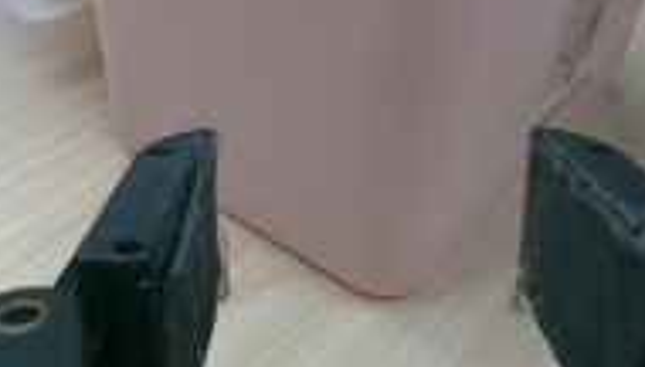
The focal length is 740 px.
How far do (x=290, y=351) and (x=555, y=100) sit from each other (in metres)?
0.133

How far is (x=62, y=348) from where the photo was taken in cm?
6.4

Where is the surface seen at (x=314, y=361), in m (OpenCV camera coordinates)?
(-0.003, 0.053, 0.226)

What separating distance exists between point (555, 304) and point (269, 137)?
0.146 m

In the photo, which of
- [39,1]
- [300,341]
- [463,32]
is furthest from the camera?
[39,1]

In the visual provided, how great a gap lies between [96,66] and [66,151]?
0.066 m

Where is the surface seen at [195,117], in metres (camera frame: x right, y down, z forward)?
(-0.044, -0.023, 0.251)

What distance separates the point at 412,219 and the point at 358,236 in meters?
0.019

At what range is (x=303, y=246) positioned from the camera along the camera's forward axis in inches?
9.83

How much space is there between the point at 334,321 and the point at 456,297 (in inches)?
1.69

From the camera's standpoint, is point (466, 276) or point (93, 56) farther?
point (93, 56)

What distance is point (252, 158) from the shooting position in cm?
24.2

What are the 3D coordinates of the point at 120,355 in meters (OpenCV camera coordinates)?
(-0.020, 0.017, 0.074)

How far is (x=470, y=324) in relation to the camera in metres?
0.241

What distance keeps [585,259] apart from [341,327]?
15.6cm

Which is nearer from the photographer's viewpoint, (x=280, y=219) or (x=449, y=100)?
(x=449, y=100)

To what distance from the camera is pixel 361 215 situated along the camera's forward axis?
0.732 ft

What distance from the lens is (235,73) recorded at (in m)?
0.225

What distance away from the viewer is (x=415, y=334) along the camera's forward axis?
237 millimetres

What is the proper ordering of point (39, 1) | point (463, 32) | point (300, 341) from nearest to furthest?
point (463, 32) < point (300, 341) < point (39, 1)

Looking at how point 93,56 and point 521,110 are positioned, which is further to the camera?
point 93,56

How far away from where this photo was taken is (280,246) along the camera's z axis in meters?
0.263

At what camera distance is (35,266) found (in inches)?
9.77
